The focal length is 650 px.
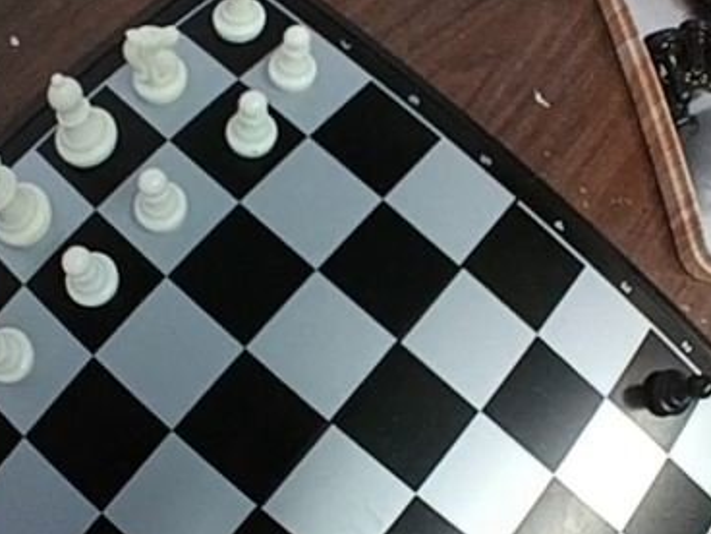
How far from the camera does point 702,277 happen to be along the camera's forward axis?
23.2cm

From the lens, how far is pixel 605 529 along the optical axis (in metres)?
0.18

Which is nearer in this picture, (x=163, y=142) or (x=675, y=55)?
(x=163, y=142)

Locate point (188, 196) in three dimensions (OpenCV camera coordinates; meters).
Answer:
(-0.051, -0.022, 0.194)

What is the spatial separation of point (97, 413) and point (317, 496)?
0.07m

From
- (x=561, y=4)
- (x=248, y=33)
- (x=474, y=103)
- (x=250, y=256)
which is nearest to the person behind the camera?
(x=250, y=256)

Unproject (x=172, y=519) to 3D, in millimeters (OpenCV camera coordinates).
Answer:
(-52, 69, 166)

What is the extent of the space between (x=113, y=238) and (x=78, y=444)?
6.1 centimetres

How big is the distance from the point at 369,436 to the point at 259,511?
1.50 inches

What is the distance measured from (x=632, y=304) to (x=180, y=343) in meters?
0.15

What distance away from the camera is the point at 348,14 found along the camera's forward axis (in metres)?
0.24

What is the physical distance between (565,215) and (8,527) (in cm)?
20.1

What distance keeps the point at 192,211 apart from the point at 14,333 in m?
0.06

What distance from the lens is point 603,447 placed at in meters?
0.19

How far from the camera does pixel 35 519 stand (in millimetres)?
160

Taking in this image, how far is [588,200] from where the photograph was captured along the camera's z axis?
0.24 meters

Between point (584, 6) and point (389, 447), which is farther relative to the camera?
point (584, 6)

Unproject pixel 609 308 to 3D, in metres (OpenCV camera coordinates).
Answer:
(0.085, 0.013, 0.206)

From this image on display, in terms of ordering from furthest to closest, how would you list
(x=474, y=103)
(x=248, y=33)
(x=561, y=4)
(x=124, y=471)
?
(x=561, y=4)
(x=474, y=103)
(x=248, y=33)
(x=124, y=471)

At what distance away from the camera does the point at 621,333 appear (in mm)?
204

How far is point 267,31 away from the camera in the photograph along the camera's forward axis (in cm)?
21.6

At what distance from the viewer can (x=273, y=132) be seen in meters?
0.20

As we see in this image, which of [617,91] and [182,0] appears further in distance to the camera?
[617,91]
